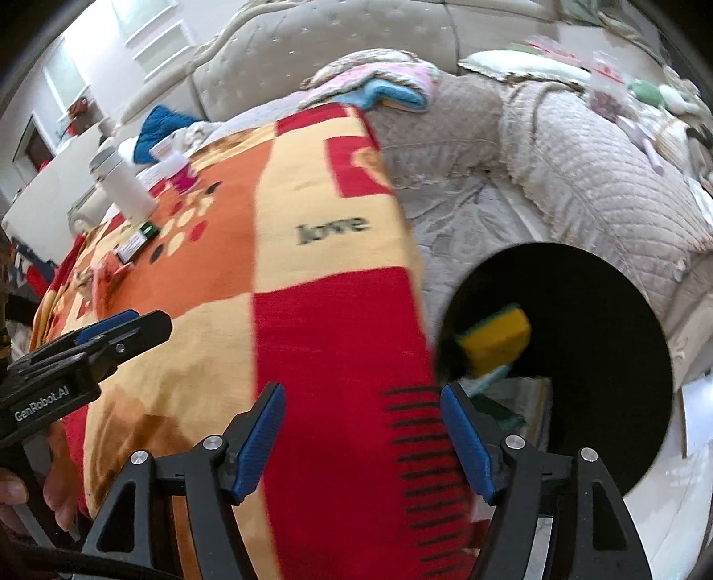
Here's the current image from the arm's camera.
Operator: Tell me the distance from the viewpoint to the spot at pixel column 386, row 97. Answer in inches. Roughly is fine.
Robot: 27 in.
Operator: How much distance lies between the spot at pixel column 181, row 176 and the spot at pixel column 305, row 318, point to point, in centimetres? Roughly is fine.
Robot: 38 cm.
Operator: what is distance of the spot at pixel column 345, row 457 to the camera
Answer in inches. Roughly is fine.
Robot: 5 in.
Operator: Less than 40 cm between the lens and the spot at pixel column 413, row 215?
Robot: No.
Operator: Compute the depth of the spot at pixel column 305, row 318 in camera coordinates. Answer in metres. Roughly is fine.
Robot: 0.17 m.
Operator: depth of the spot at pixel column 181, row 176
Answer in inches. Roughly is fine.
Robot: 13 in.
